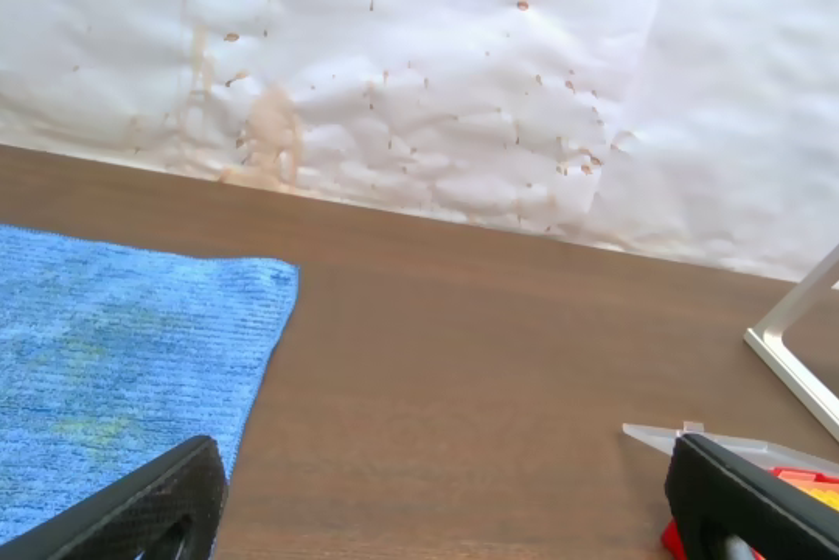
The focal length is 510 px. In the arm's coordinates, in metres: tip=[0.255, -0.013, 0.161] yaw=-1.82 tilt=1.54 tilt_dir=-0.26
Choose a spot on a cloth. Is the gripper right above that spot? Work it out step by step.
Cloth: pixel (87, 374)
Spot straight below the gripper: below the image
Error right in the image: about -0.193 m
Error up in the image: about 0.161 m
Image right, in the arm's axes = (cos(yaw), sin(yaw)) = (cos(-1.82), sin(-1.82)) = (-0.247, -0.969)
Image up, in the arm's axes = (-sin(yaw), cos(yaw)) = (0.969, -0.247)
Move = error right * image right + error up * image up = -0.193 * (-0.247, -0.969) + 0.161 * (0.969, -0.247) = (0.204, 0.147) m
New position = tip + move = (0.255, -0.013) + (0.204, 0.147) = (0.459, 0.134) m
Distance to move = sqrt(0.204^2 + 0.147^2) = 0.251 m
Lined up (within 0.02 m)? 0.251 >= 0.02, so no
